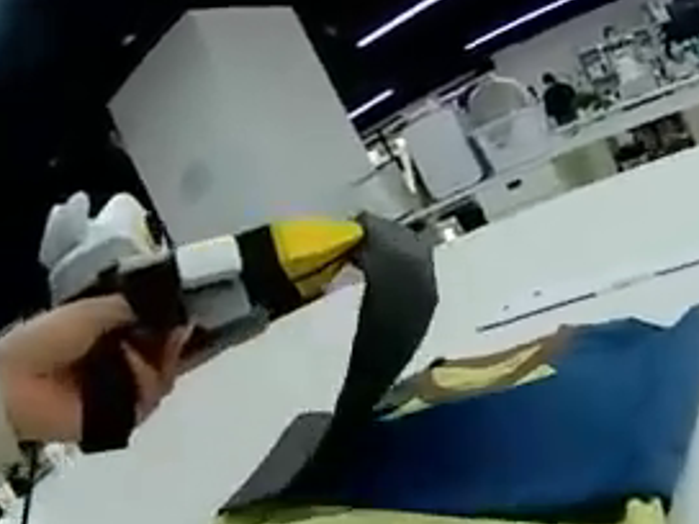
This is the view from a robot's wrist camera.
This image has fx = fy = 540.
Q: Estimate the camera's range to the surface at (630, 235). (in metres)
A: Approximately 0.529 m.
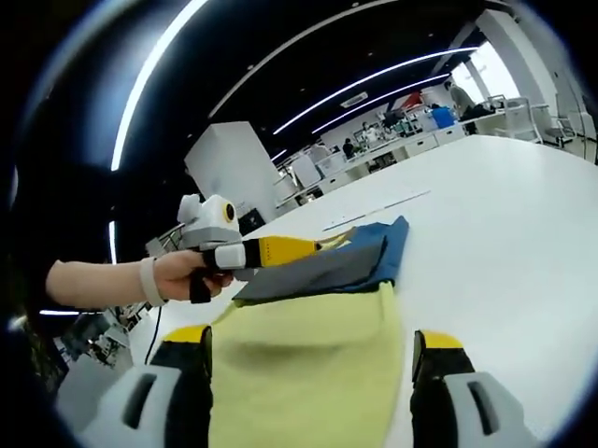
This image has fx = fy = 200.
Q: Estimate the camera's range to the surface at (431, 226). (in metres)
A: Approximately 0.256 m.
